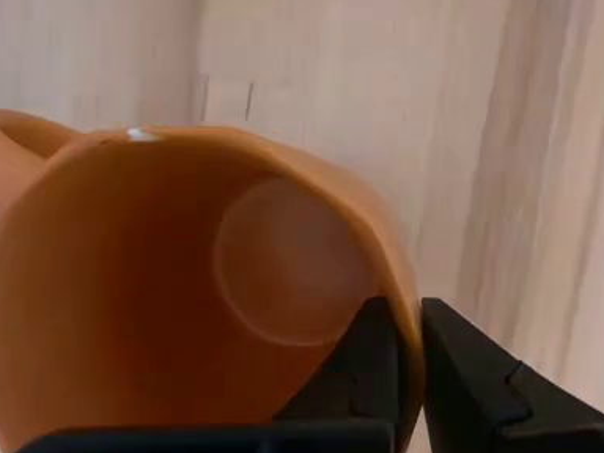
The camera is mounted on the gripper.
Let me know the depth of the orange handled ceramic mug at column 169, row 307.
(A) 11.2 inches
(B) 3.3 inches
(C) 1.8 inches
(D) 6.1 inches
D
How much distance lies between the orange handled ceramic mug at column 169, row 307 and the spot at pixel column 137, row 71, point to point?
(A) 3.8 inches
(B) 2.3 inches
A
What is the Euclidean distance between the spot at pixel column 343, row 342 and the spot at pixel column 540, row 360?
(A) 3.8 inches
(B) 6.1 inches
B
